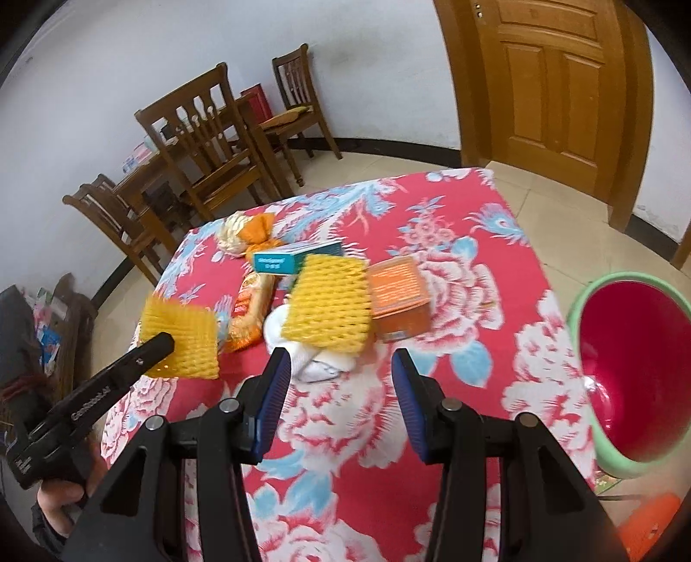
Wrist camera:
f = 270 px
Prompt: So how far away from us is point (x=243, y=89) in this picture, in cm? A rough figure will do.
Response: 186 centimeters

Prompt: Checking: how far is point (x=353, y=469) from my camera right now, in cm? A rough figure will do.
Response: 16 centimeters

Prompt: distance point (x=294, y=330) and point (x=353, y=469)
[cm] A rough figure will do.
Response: 11 centimeters

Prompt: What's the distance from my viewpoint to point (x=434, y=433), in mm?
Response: 68 millimeters

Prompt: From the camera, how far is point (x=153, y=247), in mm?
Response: 1924 millimeters

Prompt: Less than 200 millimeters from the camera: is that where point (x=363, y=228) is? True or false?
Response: False

